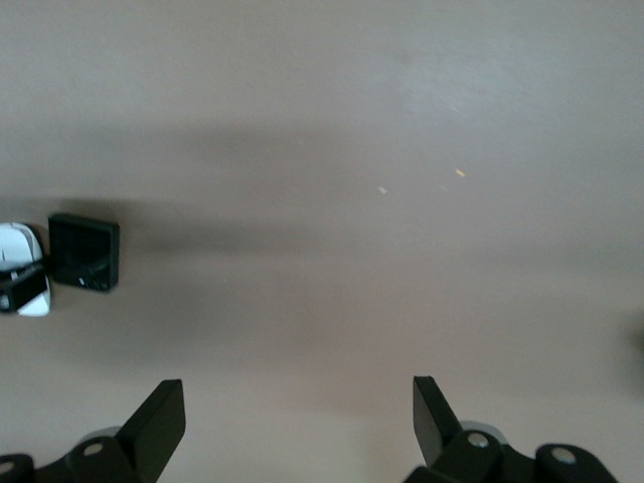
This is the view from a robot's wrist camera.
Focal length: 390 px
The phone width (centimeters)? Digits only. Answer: 7.8
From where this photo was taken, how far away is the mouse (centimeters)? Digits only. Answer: 42.6
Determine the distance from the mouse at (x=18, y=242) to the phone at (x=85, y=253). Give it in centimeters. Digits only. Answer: 7.1
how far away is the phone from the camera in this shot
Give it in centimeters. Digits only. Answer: 43.3
